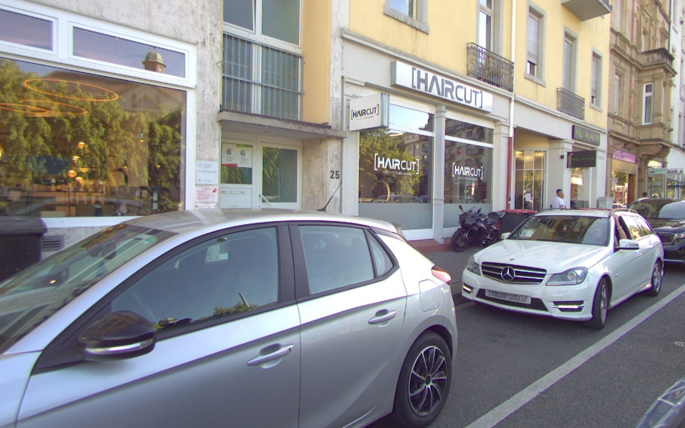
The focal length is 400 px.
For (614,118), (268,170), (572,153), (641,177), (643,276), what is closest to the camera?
(643,276)

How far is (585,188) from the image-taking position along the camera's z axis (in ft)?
58.0

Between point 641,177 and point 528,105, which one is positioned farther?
point 641,177

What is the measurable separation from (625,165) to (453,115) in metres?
14.0

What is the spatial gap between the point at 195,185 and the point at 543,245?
5080mm

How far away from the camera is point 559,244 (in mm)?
5402

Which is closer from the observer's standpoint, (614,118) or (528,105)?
(528,105)

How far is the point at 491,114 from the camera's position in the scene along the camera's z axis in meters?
11.5

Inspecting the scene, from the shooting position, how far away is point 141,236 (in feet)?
6.53

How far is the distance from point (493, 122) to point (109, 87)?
392 inches

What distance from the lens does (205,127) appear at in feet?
20.0

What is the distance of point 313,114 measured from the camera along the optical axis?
799 centimetres

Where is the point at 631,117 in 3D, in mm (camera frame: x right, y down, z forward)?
(14569, -4707, 19688)

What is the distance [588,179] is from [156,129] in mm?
17592

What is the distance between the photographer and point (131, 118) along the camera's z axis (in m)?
9.37

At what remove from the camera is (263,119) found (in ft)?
21.4

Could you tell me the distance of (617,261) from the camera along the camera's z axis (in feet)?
16.9

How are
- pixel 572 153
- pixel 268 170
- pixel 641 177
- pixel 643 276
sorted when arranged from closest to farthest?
pixel 643 276, pixel 268 170, pixel 572 153, pixel 641 177

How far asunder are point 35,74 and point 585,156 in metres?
16.2

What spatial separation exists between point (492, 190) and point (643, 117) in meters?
14.8

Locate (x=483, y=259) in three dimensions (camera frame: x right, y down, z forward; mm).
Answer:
(1947, 596, 5499)

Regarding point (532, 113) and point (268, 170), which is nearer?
point (268, 170)

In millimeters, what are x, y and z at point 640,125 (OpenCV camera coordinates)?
(15822, -4522, 20761)
